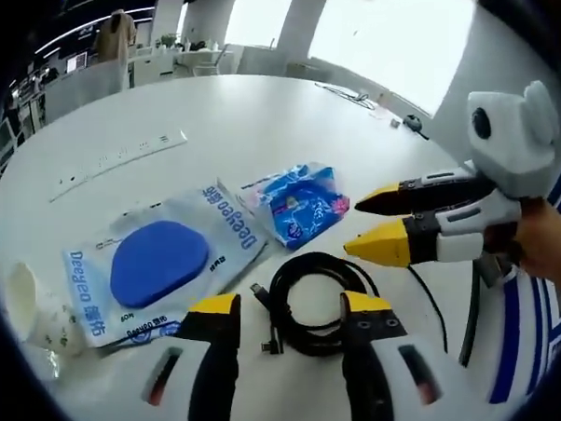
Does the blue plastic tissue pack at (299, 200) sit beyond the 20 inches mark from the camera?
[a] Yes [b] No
b
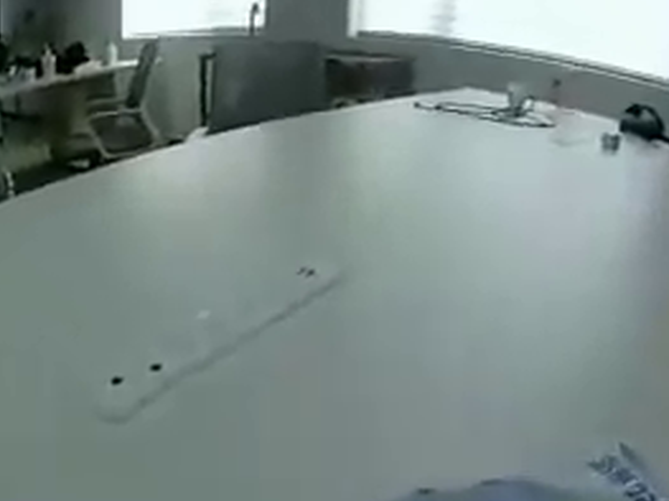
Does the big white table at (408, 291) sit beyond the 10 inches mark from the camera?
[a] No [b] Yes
b
